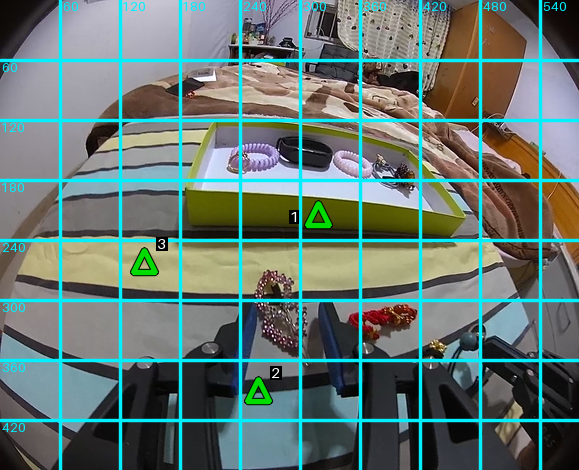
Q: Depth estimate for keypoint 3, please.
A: approximately 130 mm
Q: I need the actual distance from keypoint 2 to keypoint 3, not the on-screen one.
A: approximately 110 mm
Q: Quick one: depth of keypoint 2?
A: approximately 97 mm
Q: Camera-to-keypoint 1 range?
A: approximately 160 mm
